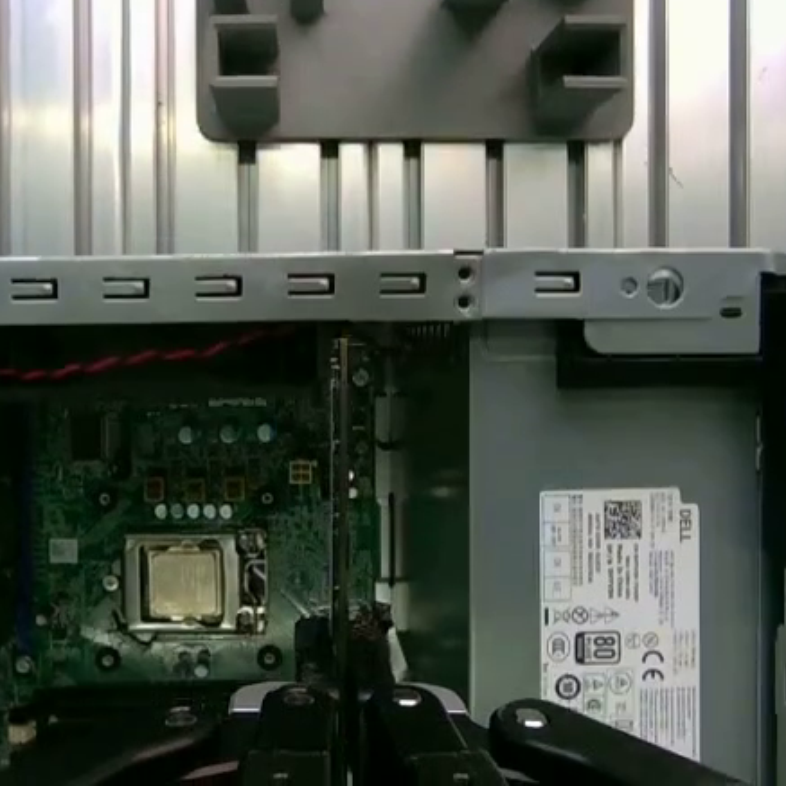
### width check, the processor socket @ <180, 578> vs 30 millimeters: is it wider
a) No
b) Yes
b

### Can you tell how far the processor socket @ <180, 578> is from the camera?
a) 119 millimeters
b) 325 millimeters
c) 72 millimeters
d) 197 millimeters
b

